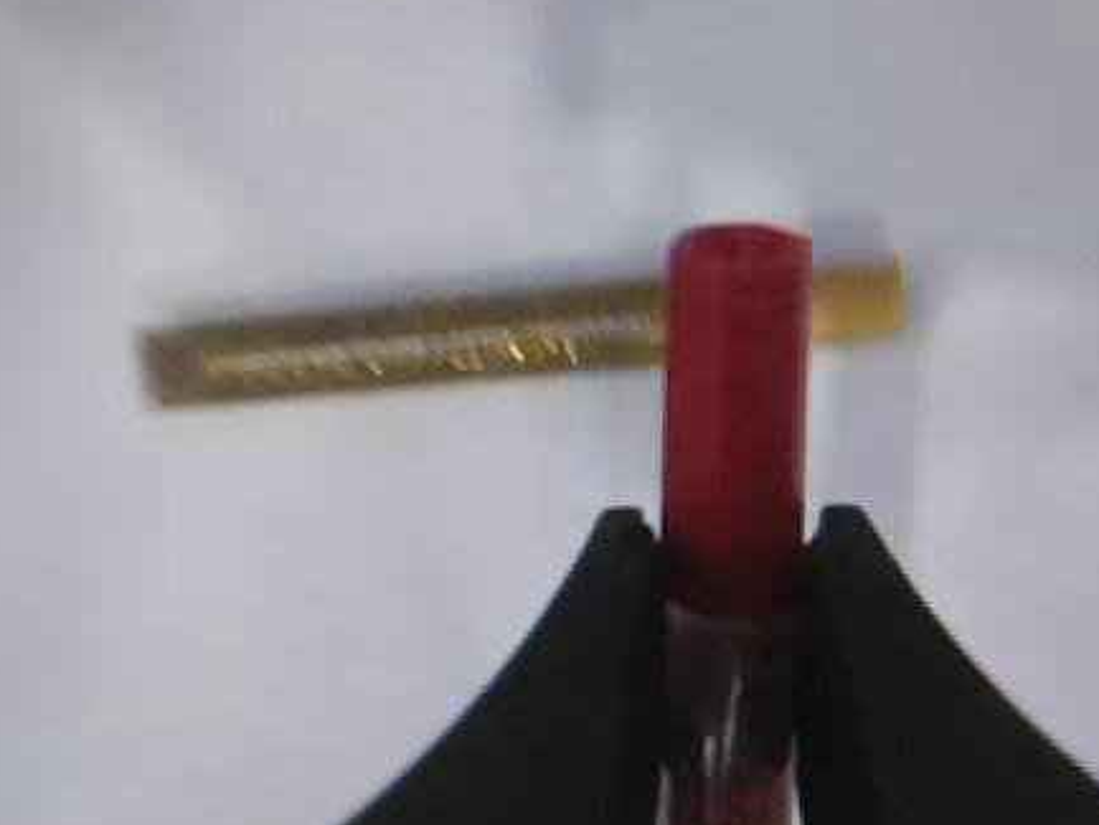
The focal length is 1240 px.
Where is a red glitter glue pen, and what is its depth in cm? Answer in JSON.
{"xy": [739, 277], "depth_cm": 10.0}
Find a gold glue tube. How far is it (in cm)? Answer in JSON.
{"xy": [587, 328], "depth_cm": 19.3}
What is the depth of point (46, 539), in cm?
21.7
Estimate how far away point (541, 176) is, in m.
0.193
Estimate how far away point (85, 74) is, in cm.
19.7
